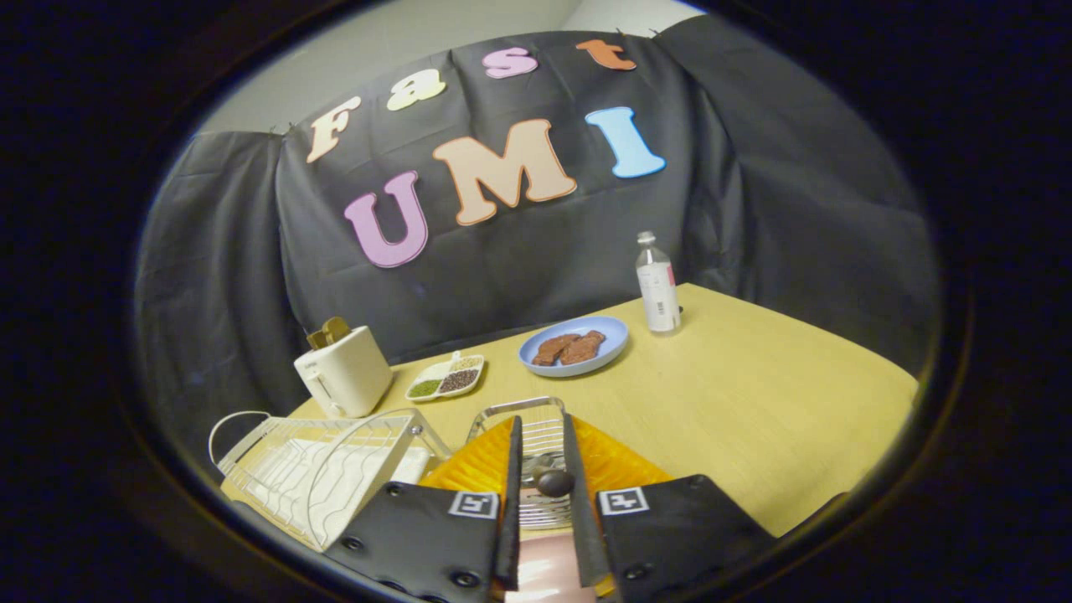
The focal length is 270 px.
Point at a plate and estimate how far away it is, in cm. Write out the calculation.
Pixel: (608, 325)
Edges: (522, 362), (627, 332)
Size in pixels = sqrt((627 - 522)^2 + (362 - 332)^2) = 109 px
Real size ≈ 20.1 cm
Distance = focal length * real size / size in pixels = 270 * 20.1 / 109 = 49.8 cm
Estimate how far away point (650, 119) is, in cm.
61.9
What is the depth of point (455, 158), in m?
0.68
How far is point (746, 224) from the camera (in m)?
0.68
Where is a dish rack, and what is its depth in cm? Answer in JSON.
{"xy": [538, 449], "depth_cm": 27.6}
